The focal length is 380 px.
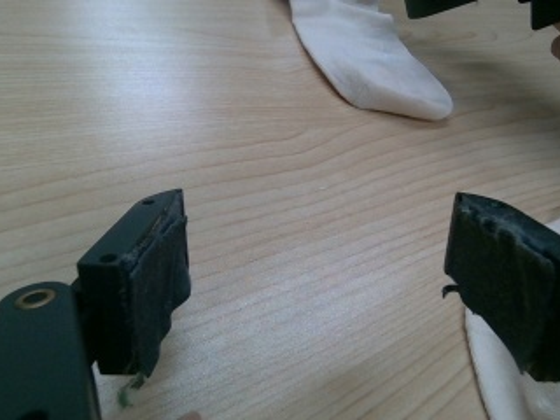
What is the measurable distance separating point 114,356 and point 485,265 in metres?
0.08

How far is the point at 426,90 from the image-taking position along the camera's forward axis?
212mm

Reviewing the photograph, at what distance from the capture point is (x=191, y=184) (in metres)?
0.14

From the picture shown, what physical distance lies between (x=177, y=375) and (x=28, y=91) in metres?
0.13

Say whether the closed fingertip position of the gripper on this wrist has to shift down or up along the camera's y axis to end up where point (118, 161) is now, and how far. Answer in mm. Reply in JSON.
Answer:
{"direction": "up", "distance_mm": 26}

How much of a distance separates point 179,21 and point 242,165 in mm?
117

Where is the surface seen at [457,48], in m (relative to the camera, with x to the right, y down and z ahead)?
(0.145, -0.133, 0.309)

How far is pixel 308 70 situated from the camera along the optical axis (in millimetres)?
222

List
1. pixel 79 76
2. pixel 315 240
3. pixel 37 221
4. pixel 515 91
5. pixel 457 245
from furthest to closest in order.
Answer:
pixel 515 91 → pixel 79 76 → pixel 315 240 → pixel 37 221 → pixel 457 245

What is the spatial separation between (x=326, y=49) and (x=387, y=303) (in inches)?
6.34

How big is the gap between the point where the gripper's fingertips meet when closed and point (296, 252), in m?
0.03

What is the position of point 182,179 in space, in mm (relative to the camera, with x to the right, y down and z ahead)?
(-37, -12, 146)

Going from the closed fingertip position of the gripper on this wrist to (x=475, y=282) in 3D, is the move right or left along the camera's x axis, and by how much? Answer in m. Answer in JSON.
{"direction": "right", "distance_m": 0.034}

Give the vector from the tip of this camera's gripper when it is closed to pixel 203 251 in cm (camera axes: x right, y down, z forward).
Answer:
(-3.5, 0.6, 1.5)

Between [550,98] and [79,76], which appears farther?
[550,98]

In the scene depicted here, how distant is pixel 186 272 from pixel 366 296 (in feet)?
0.22

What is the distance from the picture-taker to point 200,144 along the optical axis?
0.525ft

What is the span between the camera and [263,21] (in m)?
0.25

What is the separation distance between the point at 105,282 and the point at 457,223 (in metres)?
0.07

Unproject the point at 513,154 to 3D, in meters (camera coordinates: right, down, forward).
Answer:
(0.138, -0.033, 0.223)

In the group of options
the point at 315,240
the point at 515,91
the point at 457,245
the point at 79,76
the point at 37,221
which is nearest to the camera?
the point at 457,245

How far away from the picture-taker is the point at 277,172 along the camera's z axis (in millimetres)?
161

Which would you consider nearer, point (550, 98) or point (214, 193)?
point (214, 193)

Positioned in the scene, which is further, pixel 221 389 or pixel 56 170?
pixel 56 170

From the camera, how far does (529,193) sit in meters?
0.20

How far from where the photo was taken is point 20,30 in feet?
0.58

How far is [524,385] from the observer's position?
0.416 ft
